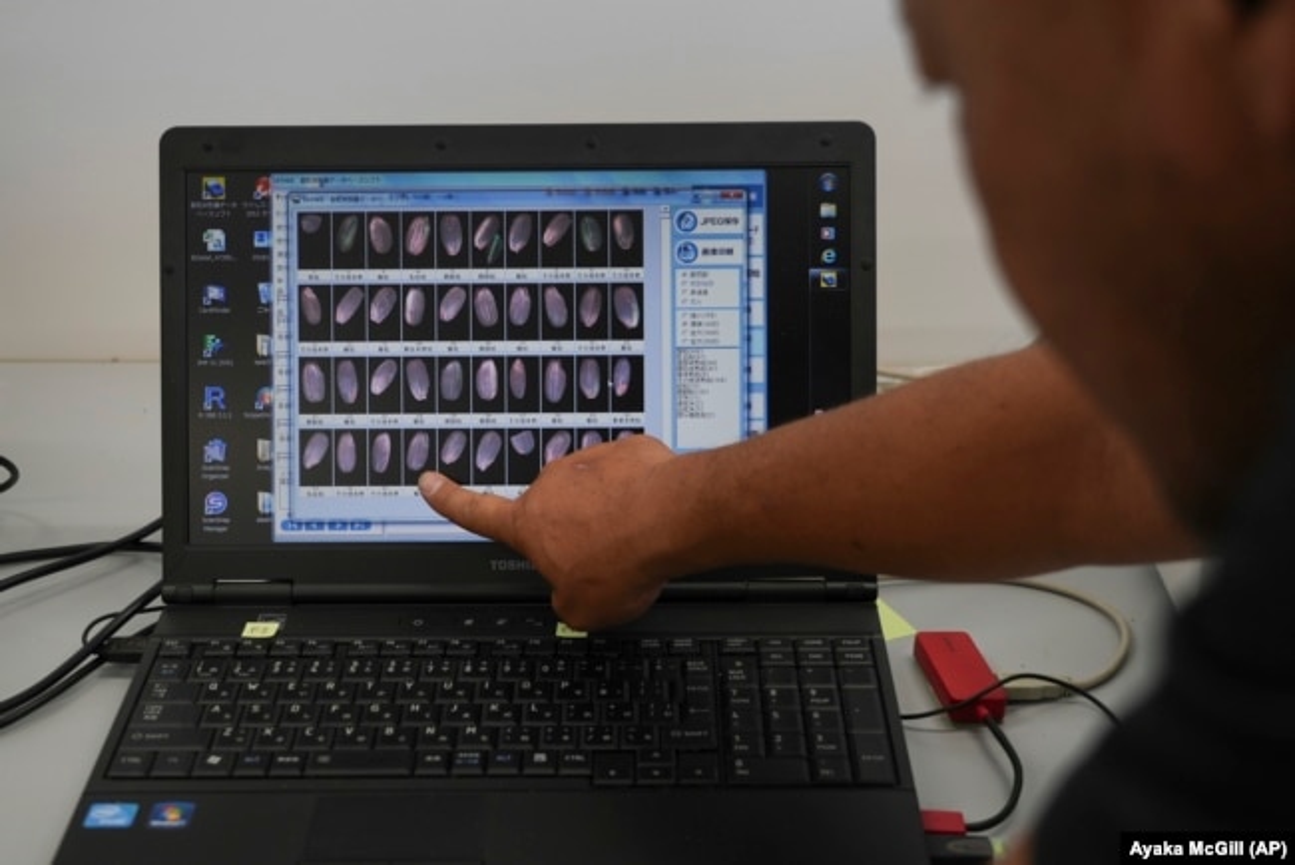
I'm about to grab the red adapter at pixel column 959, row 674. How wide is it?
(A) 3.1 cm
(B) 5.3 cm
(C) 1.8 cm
A
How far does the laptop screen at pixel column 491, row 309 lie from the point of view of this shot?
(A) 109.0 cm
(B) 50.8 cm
A
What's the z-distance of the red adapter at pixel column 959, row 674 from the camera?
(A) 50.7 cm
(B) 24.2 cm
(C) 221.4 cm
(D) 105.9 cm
D
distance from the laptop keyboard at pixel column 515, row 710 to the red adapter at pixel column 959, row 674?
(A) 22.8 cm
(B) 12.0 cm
A
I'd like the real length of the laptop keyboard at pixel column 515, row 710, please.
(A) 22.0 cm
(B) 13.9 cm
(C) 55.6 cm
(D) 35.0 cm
D
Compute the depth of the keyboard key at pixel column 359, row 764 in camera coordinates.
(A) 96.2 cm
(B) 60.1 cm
A
